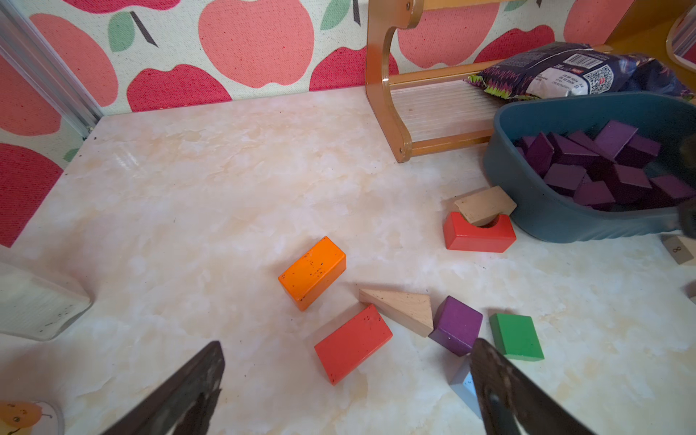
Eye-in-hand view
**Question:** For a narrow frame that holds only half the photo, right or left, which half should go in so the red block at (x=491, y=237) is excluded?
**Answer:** Left

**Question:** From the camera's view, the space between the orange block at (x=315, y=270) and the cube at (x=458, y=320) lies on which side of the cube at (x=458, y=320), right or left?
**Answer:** Left

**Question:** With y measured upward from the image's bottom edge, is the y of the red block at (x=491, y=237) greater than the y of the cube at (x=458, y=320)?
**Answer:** Yes

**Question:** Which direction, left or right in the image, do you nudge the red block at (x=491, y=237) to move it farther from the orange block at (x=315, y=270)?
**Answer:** Right

